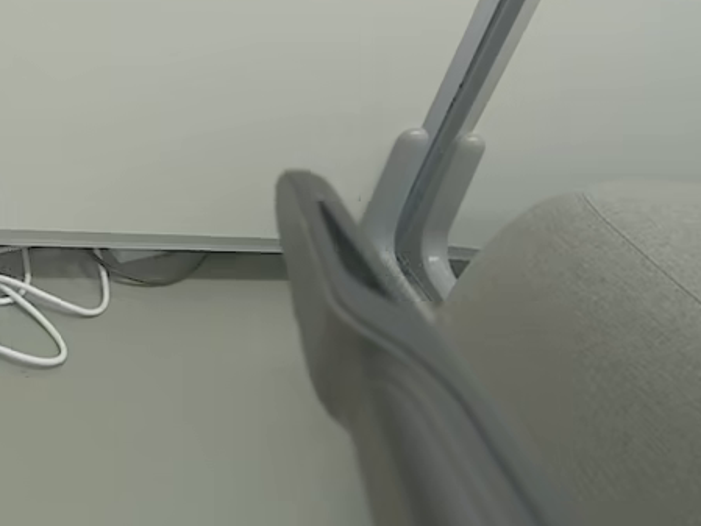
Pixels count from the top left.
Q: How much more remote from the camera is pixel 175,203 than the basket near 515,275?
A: No basket in view, so I can't say.
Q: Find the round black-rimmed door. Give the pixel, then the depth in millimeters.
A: I don't see any round black-rimmed door in this image.
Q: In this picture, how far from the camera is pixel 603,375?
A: Pixel 603,375 sits about 566 millimeters away.
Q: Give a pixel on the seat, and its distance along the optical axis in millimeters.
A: 661,412, 533 millimeters
